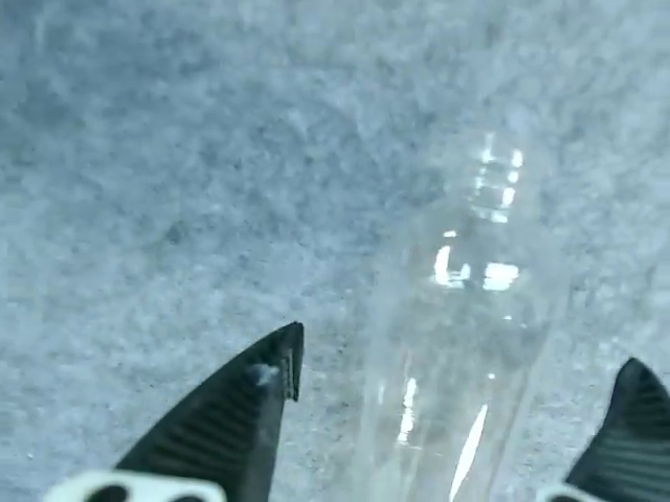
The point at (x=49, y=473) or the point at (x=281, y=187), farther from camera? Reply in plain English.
That's the point at (x=49, y=473).

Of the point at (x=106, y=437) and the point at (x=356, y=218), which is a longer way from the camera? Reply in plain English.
The farther one is the point at (x=106, y=437).

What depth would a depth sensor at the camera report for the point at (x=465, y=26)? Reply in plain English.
Approximately 10.5 centimeters.

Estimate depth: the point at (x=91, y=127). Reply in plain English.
That's 11.9 centimeters.

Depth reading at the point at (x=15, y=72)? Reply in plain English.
It's 11.4 centimeters away.

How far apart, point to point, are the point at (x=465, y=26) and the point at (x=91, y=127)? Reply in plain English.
Just about 9.3 centimeters.

